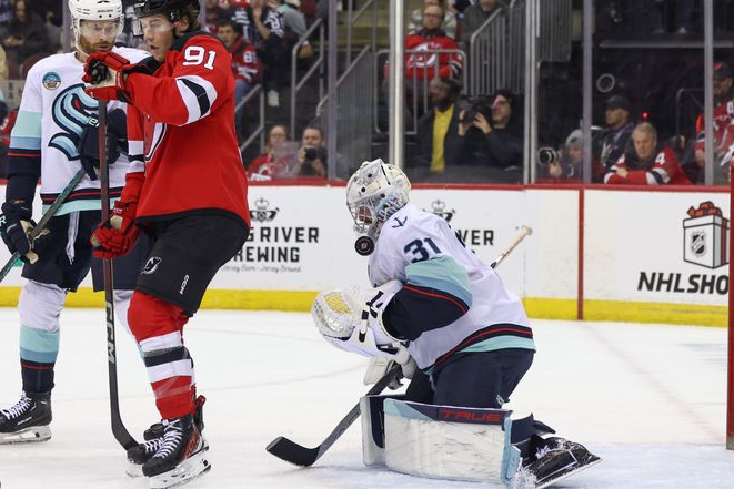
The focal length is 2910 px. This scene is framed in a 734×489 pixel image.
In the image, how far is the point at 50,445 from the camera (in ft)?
26.5

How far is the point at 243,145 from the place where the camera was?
55.0 feet

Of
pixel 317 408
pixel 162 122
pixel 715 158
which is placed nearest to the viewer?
pixel 162 122

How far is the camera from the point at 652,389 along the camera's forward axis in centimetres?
1036

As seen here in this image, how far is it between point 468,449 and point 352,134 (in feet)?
31.7

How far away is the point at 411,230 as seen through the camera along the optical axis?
6.75 m

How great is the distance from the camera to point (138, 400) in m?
9.66

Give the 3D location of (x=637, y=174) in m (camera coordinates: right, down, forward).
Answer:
(1.42, -0.37, 15.25)

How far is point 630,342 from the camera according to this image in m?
13.3

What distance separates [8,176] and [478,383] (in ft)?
6.47

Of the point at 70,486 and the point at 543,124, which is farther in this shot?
the point at 543,124

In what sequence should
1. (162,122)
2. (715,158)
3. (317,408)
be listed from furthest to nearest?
1. (715,158)
2. (317,408)
3. (162,122)

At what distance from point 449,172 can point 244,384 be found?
5.61 m

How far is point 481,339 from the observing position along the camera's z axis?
6.96m

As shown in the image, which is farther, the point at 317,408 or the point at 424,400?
the point at 317,408

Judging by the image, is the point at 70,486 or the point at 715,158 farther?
the point at 715,158

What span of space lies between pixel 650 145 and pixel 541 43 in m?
0.91

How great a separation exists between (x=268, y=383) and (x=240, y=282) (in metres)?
5.65

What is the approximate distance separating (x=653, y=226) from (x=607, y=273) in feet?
1.27

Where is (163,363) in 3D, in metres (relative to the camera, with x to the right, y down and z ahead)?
(-0.47, 0.28, 6.76)

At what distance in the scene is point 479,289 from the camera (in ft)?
23.0

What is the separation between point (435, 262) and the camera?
6636 mm

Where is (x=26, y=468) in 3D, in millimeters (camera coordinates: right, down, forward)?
(-866, 570, 7388)
